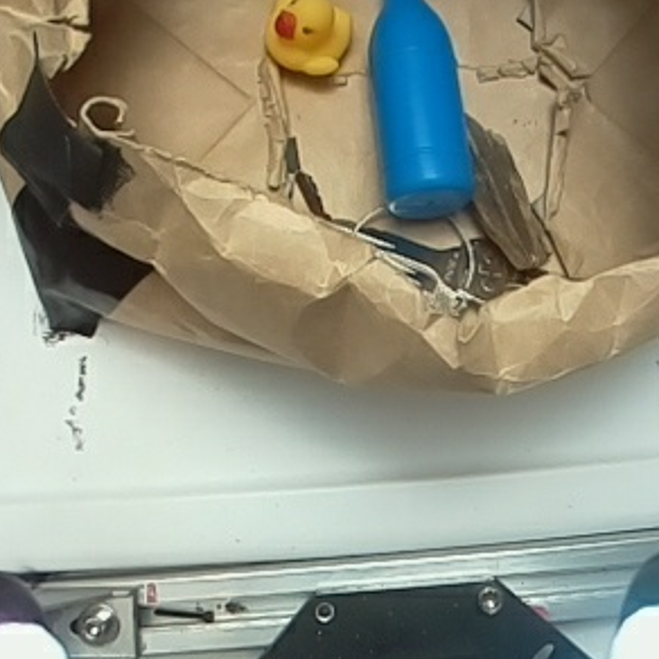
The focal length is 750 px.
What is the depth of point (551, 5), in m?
0.316
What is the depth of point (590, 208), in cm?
30.7
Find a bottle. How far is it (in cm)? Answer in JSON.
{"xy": [418, 84], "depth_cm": 29.1}
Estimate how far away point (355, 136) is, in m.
0.315
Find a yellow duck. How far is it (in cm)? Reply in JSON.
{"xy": [308, 30], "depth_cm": 30.4}
